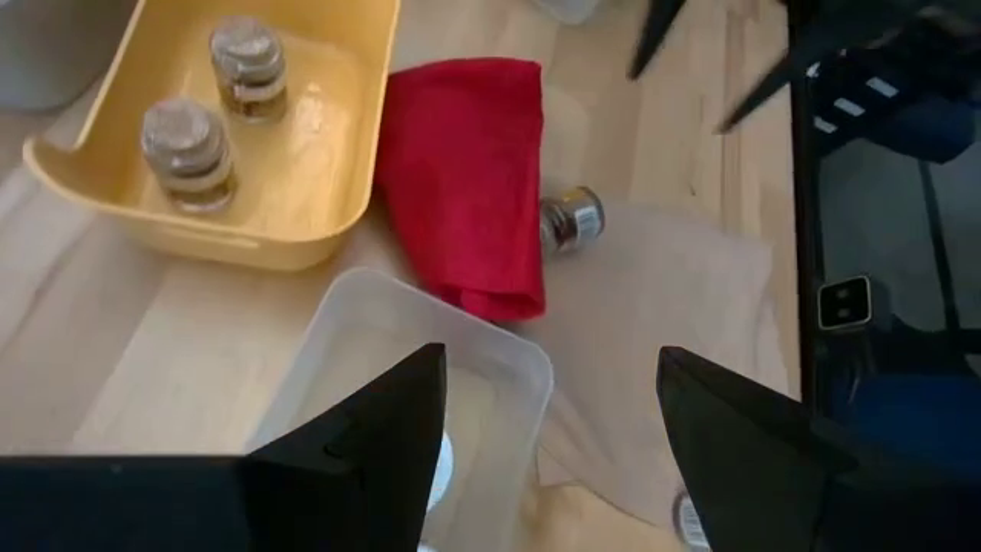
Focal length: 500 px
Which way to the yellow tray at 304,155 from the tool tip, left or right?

left

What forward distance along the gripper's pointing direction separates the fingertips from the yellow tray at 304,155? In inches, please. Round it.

10 inches

